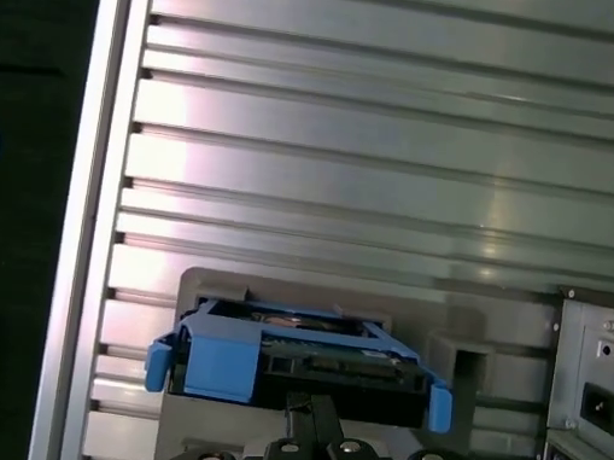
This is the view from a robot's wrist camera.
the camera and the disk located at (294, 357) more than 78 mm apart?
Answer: Yes
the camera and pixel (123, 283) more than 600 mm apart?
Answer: No
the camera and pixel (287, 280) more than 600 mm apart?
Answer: No
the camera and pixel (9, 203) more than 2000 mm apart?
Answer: No
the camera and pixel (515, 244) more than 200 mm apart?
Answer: Yes
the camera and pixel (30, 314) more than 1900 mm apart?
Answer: No
